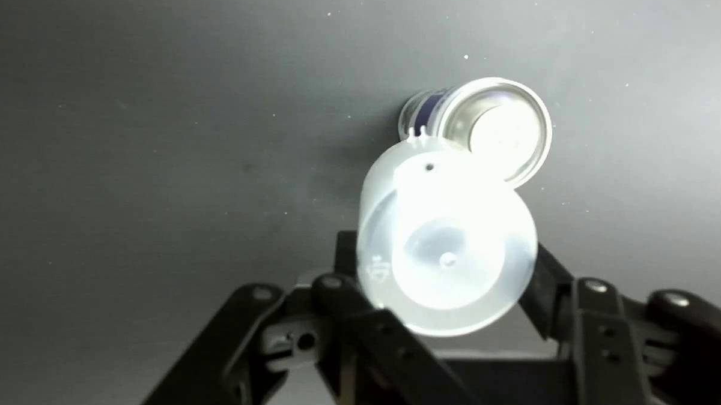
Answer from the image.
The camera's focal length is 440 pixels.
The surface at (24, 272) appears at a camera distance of 411 mm.
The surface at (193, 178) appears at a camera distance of 397 mm.
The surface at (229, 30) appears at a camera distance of 370 mm.
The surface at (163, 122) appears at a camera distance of 385 mm.
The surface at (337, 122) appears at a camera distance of 391 mm.
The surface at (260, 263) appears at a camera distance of 418 mm.
